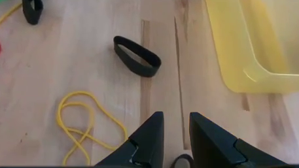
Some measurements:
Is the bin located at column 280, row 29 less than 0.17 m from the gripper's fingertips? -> No
